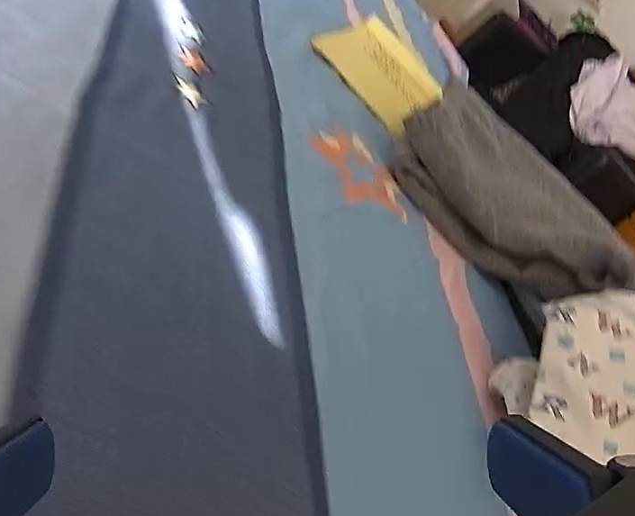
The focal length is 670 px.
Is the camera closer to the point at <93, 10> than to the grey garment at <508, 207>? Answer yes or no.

Yes

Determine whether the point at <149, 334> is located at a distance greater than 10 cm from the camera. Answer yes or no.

Yes

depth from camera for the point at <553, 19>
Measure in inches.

99.1 in

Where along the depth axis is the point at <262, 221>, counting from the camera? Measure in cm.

41.8 cm

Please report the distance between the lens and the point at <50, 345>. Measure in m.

0.247 m

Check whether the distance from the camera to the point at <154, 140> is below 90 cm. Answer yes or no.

Yes

